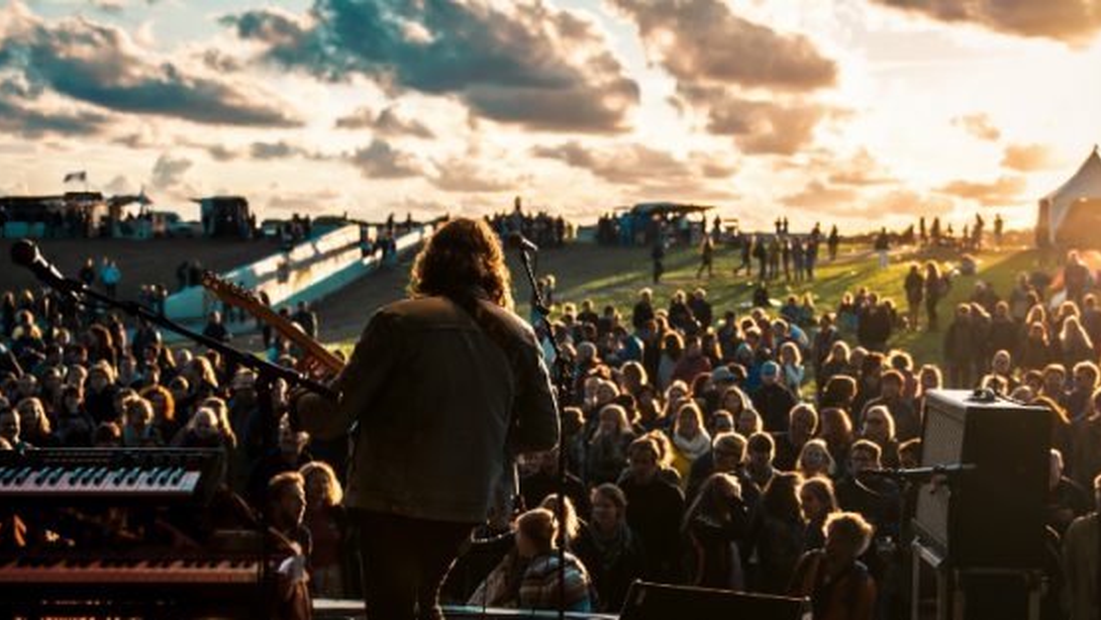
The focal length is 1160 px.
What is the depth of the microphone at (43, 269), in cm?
359.2
